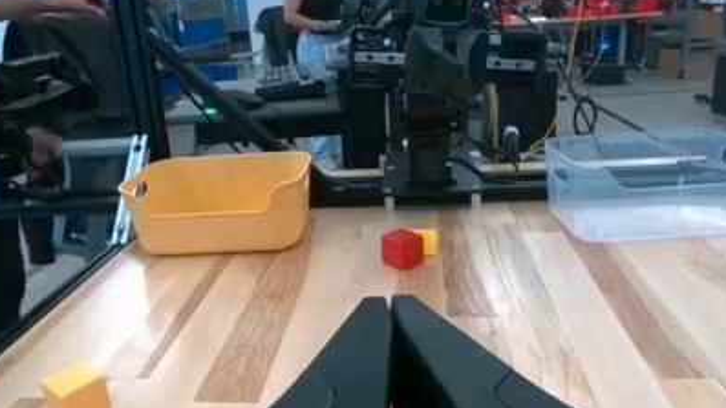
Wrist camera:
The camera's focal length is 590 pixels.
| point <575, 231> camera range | 63.6 cm |
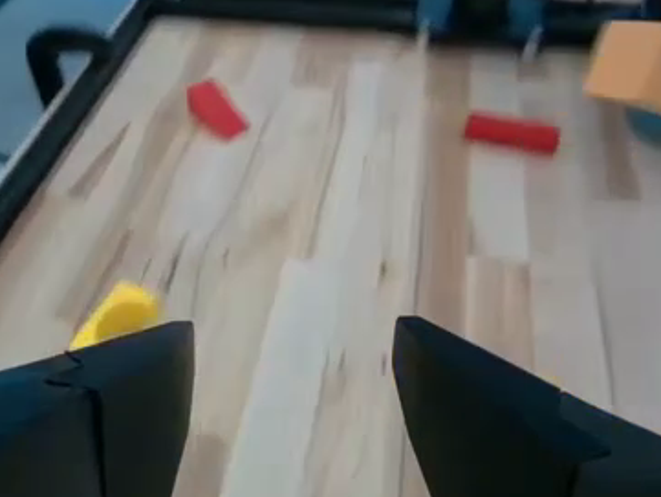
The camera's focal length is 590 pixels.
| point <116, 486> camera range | 6.3 cm |
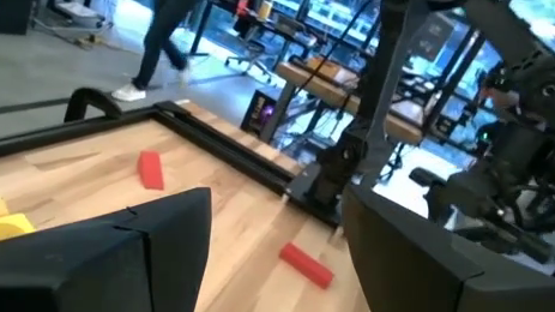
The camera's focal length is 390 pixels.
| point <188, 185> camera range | 61.4 cm |
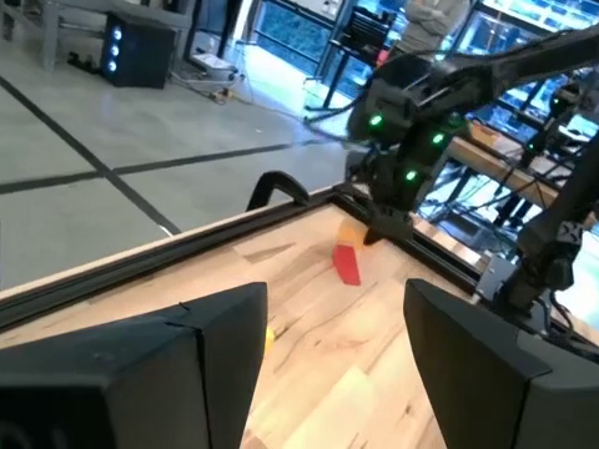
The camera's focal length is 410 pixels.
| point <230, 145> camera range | 313.9 cm |
